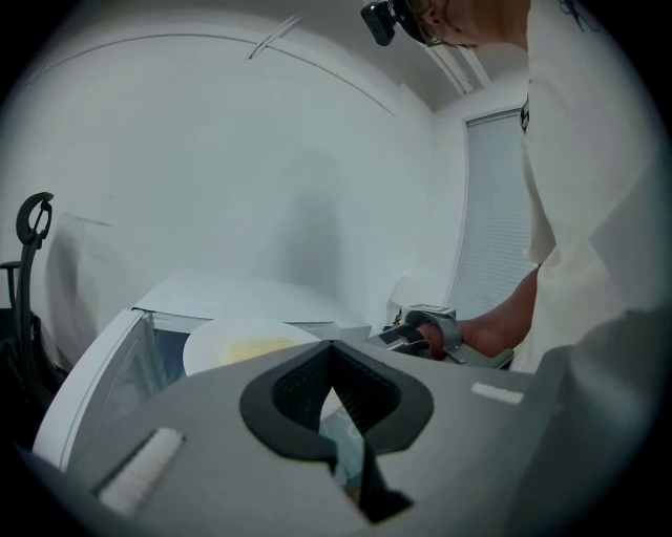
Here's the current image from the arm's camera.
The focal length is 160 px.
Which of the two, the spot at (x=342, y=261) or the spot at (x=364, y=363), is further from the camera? The spot at (x=342, y=261) is further away.
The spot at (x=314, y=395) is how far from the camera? Its depth is about 8.2 cm.
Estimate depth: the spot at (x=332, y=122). Approximately 59.0 cm.
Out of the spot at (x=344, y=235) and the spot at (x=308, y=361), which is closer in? Looks like the spot at (x=308, y=361).
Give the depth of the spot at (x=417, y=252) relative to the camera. Approximately 99.8 cm.
